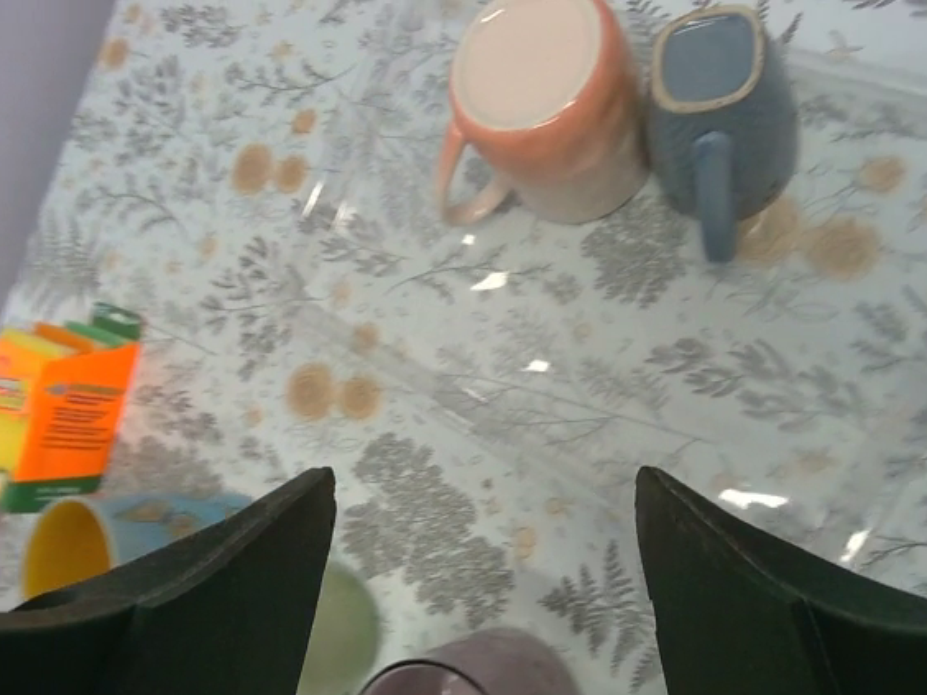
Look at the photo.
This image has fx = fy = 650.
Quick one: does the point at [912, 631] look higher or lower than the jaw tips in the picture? Lower.
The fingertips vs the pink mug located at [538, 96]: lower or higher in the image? Lower.
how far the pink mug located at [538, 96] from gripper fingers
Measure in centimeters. 19.9 cm.
